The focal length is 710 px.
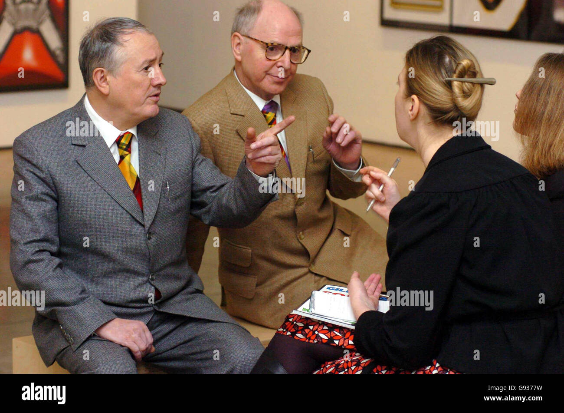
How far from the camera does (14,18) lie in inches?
250

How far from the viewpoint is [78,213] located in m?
2.29

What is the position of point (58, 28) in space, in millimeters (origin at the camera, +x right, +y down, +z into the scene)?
(-1994, -1585, 6305)

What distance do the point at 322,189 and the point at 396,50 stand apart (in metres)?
4.39

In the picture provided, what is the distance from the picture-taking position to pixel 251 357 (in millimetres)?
2400

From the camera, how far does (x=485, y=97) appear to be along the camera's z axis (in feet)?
20.2

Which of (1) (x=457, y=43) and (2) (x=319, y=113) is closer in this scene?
(1) (x=457, y=43)

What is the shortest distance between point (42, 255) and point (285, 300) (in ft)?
3.38

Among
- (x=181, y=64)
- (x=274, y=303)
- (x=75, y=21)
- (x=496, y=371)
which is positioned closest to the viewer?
(x=496, y=371)

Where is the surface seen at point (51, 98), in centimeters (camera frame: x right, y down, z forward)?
(-215, -100, 657)

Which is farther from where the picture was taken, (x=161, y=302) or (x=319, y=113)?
(x=319, y=113)

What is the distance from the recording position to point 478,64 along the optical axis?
6.66 feet

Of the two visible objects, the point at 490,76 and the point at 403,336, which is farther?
the point at 490,76

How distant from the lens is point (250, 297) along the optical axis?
2895 millimetres

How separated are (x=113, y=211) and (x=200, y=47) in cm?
706

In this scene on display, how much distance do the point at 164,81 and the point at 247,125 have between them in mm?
523

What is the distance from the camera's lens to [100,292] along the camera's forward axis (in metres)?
2.34

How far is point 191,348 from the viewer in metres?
2.45

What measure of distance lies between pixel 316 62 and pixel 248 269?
5193 mm

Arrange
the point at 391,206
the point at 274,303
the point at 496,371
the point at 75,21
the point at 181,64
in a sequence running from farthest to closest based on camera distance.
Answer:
the point at 181,64
the point at 75,21
the point at 274,303
the point at 391,206
the point at 496,371

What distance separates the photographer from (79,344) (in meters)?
2.21

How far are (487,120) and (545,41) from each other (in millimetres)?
834

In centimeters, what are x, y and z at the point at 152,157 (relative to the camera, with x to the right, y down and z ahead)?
(-45, -17, 247)
